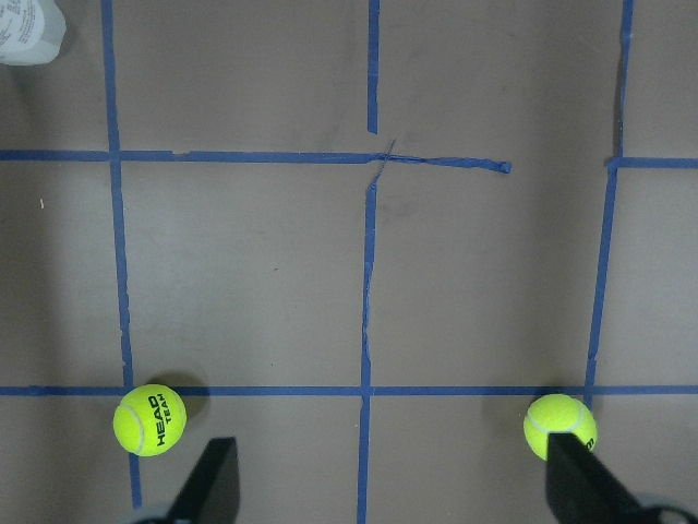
The distance between the camera and the spot at pixel [154, 264] comes out to 0.498 meters.
Between the spot at pixel [477, 451] and the spot at pixel [406, 47], the one more in the foreground is the spot at pixel [406, 47].
The scene depth at the spot at pixel [113, 290] is 0.502 meters.
Along the camera's viewing axis, the spot at pixel [22, 263] is 0.494 meters out.
